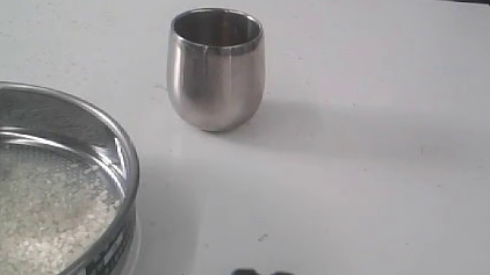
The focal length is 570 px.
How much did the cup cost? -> Can't tell from the photo.
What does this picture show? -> A shiny metal cup stands on a white surface, with a round metal sieve holding pale grains partly visible at the left.
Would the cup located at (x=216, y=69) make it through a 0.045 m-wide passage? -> no
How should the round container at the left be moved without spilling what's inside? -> Keep it level and move slowly.
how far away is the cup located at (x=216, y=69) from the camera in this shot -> 0.399 m
